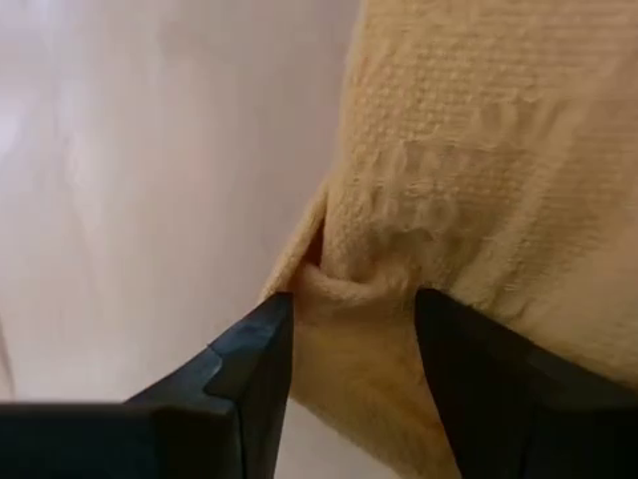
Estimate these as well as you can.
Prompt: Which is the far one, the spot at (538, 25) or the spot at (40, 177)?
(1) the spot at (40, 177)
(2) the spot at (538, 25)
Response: 1

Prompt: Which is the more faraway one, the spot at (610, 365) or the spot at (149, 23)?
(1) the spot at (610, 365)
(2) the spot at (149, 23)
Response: 2

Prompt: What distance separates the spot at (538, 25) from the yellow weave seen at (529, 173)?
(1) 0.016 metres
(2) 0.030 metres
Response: 2

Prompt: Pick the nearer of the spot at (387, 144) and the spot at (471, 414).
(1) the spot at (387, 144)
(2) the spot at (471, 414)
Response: 2

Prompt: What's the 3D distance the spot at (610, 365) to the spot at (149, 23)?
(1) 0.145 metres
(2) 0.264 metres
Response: 1

